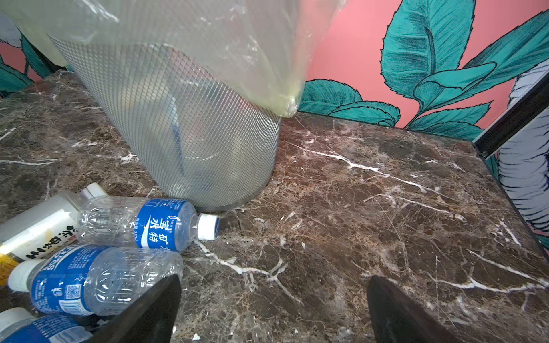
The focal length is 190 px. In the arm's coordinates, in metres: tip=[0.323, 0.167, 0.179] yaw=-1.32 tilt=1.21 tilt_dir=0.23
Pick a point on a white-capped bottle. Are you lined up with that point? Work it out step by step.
White-capped bottle: at (52, 213)
Spot straight below the gripper: (265, 331)
Offset right in the picture: about -0.260 m
Offset up in the picture: about 0.104 m
Picture right, in the arm's axes = (cos(yaw), sin(yaw)) = (cos(-1.32), sin(-1.32)) = (0.248, -0.969)
Picture up, in the arm's axes = (-sin(yaw), cos(yaw)) = (0.969, 0.248)
Move = offset right * picture right + offset up * picture up = -0.260 * (0.248, -0.969) + 0.104 * (0.969, 0.248) = (0.036, 0.278) m
Goal = tip + move = (0.323, 0.167) + (0.036, 0.278) = (0.359, 0.445) m
Length of the move = sqrt(0.036^2 + 0.278^2) = 0.280 m
Lined up (within 0.02 m)? 0.280 >= 0.02, so no
